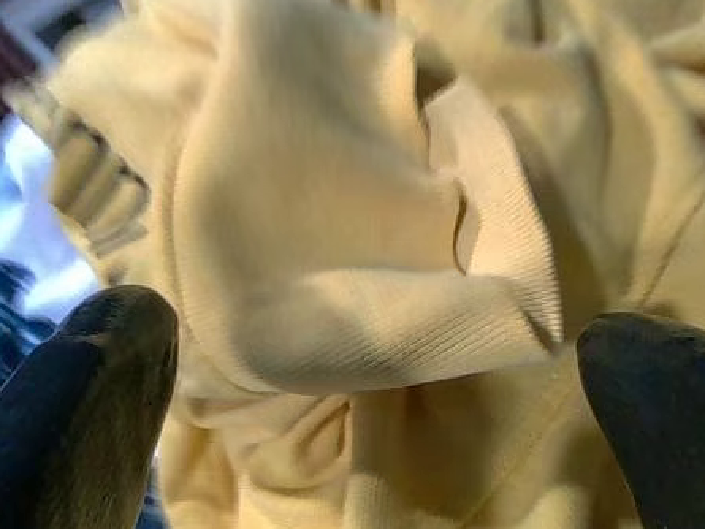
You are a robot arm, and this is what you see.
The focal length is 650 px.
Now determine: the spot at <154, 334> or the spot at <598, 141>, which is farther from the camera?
The spot at <598, 141>
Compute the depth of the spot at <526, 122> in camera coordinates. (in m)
0.154 metres
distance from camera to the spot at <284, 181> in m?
0.125 metres
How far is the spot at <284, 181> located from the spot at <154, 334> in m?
0.046 metres
